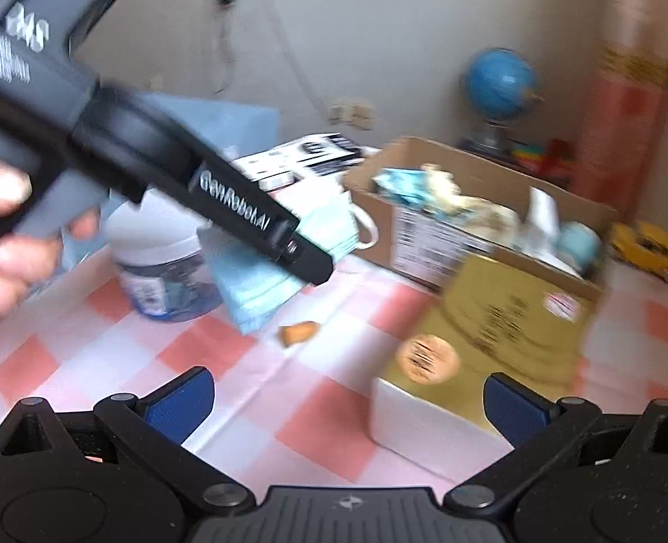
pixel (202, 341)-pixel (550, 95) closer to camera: pixel (202, 341)
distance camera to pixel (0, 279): 11.9 centimeters
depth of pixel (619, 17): 55.1 centimeters
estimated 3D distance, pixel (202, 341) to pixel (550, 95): 120.2 centimeters
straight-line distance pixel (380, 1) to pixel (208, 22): 77.6 centimeters
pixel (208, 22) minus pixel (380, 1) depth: 33.7 centimeters
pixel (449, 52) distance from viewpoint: 114.1 centimeters
